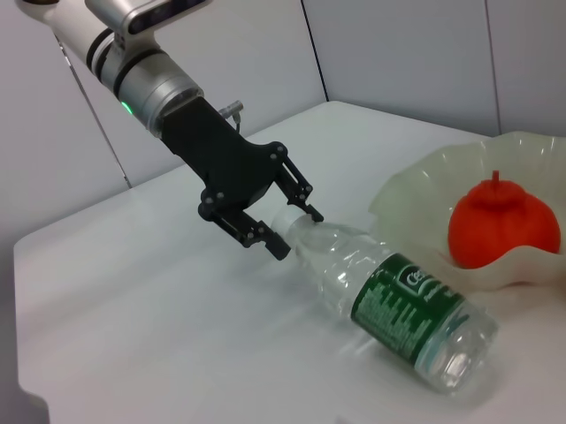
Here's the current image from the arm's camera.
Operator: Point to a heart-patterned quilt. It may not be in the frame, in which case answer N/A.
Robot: N/A
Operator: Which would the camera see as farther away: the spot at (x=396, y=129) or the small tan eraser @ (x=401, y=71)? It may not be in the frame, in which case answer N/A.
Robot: N/A
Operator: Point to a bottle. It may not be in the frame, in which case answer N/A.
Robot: (x=388, y=304)
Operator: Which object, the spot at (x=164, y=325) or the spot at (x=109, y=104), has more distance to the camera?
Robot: The spot at (x=109, y=104)
